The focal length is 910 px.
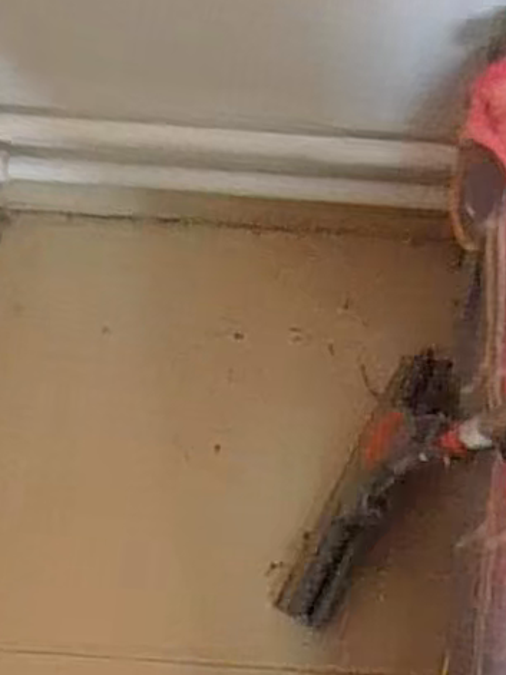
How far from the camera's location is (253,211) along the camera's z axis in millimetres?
1285

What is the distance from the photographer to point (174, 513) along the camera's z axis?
1.294 metres

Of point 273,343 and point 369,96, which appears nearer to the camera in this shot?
point 369,96

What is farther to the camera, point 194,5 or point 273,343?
point 273,343

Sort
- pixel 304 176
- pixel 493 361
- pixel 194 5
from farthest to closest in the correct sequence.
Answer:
pixel 304 176 → pixel 194 5 → pixel 493 361

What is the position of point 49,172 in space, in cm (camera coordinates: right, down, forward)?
(-27.1, -22.1, 127.0)

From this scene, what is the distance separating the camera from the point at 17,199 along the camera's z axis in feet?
4.183

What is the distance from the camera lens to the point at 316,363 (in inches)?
50.93

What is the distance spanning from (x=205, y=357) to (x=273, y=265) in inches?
6.40

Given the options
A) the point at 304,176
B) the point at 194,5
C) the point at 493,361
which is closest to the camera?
the point at 493,361

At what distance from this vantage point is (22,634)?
126.3cm

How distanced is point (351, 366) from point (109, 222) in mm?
393

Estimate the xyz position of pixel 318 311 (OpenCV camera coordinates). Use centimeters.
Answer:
(9.4, -3.6, 129.8)

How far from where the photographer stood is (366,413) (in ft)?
4.180

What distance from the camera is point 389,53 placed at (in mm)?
1093

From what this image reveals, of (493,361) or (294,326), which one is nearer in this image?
(493,361)

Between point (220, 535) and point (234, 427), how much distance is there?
0.497 ft

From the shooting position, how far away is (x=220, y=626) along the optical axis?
122.4 cm

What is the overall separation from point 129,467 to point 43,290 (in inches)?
10.86

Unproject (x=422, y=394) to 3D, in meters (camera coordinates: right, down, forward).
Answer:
(0.215, 0.073, 1.148)

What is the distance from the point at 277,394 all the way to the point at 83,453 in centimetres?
28.8

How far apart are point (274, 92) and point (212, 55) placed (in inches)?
3.47

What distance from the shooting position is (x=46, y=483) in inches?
51.75
